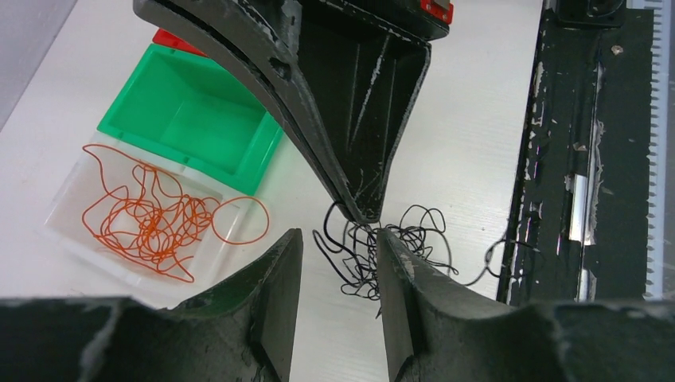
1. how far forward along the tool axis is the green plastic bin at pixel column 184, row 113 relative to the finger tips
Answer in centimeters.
29.1
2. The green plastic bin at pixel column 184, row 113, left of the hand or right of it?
left
